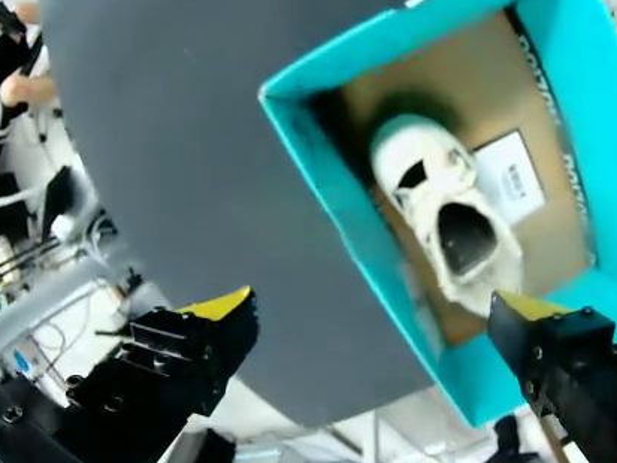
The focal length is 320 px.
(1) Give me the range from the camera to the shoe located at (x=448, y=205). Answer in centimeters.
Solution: 29.0 centimeters
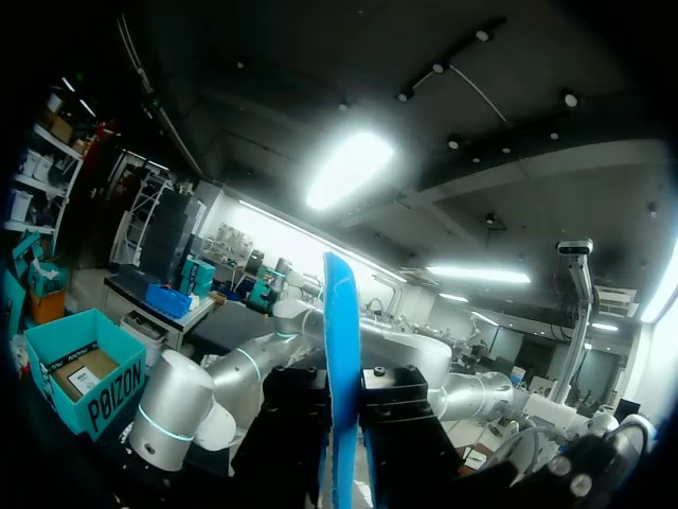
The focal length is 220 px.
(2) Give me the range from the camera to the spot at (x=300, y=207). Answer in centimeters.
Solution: 506.4 centimeters
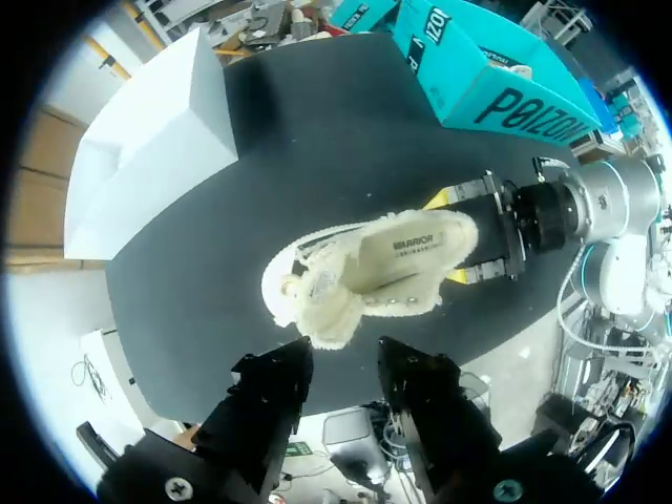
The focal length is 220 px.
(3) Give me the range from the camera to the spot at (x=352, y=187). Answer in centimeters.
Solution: 28.1 centimeters
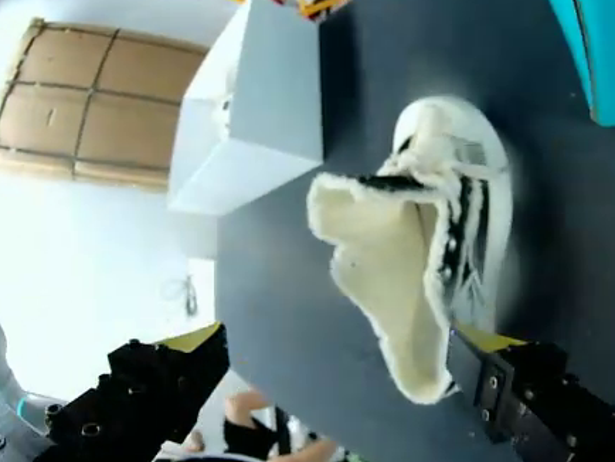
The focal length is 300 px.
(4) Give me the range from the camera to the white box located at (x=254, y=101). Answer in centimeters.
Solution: 35.1 centimeters
